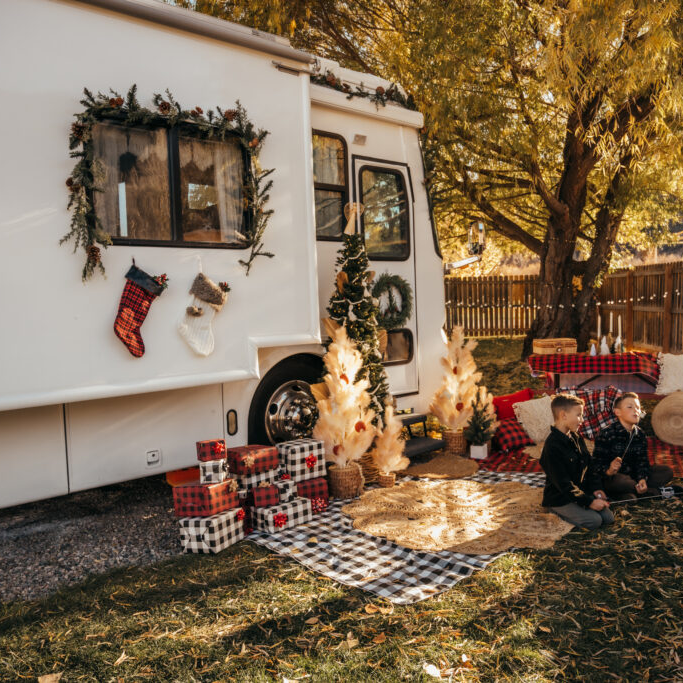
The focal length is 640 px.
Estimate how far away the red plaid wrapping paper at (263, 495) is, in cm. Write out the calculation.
Edge pixels: (251, 495), (279, 495)
True size ≈ 19.7 cm
Size in pixels = 279 − 251 = 28 px
Distance from the camera = focal length × true size / size in pixels = 640 × 19.7 / 28 = 450.3 cm
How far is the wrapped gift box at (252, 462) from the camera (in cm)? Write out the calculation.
Edge pixels: (227, 462), (278, 455)
True size ≈ 37.1 cm
Size in pixels = √((278 − 227)² + (462 − 455)²) = 51 px
Distance from the camera = focal length × true size / size in pixels = 640 × 37.1 / 51 = 465.6 cm
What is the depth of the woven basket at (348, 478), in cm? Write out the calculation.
Edge pixels: (350, 463), (350, 498)
True size ≈ 29.3 cm
Size in pixels = 498 − 463 = 35 px
Distance from the camera = focal length × true size / size in pixels = 640 × 29.3 / 35 = 535.8 cm
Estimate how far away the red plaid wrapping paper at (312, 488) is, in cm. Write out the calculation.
Edge pixels: (296, 488), (328, 488)
True size ≈ 24.9 cm
Size in pixels = 328 − 296 = 32 px
Distance from the camera = focal length × true size / size in pixels = 640 × 24.9 / 32 = 498.0 cm
